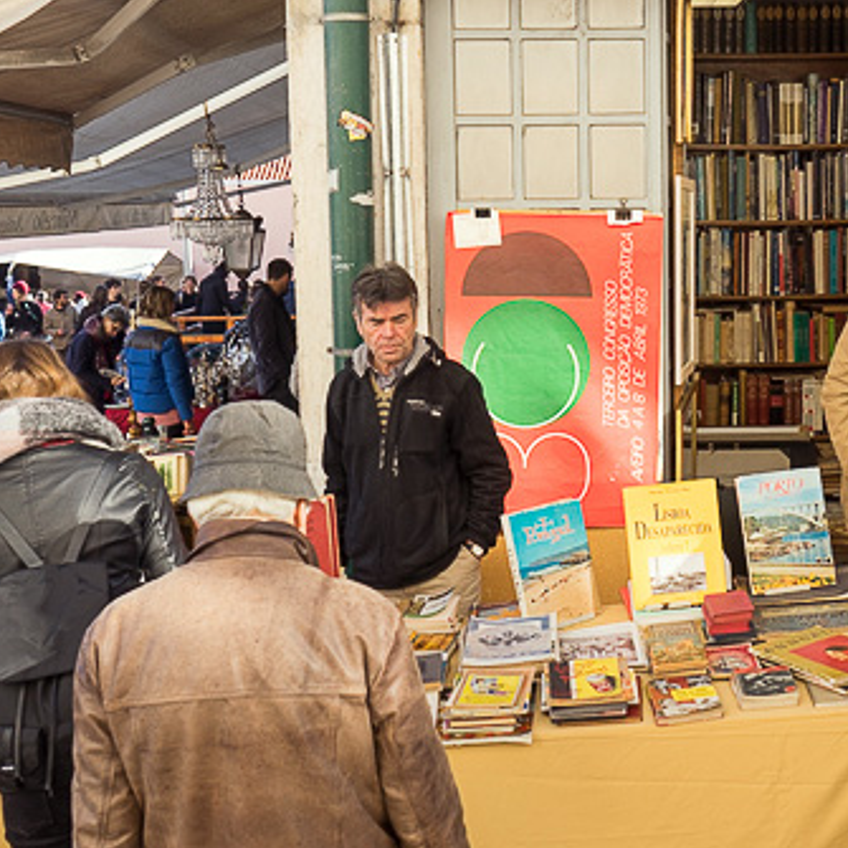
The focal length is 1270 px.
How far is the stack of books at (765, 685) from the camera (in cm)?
328.9
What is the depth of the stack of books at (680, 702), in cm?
323.8
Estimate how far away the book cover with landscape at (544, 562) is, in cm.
390.6
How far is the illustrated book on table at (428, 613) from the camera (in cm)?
391.8
